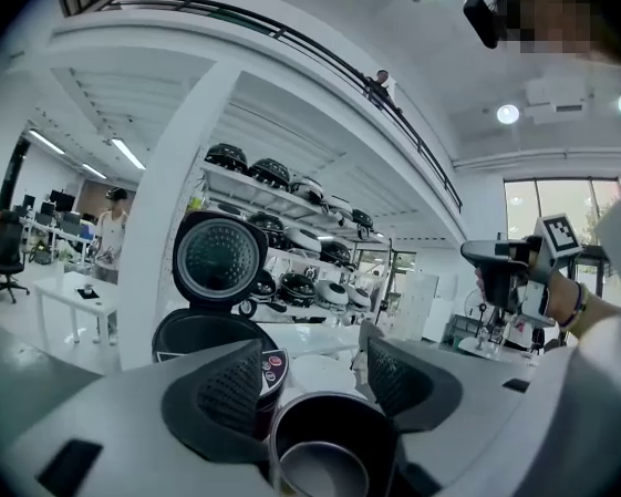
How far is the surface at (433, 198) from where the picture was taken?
It's roughly 2.256 m from the lens.
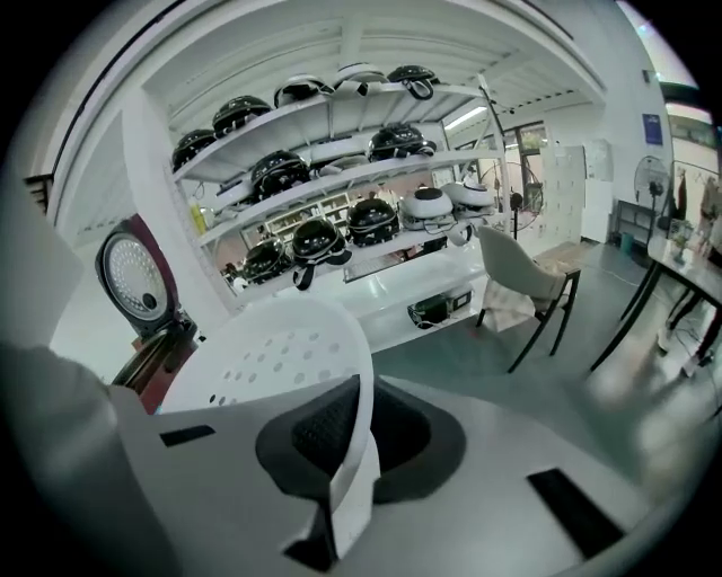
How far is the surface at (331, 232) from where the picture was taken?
It's roughly 1.003 m from the lens.
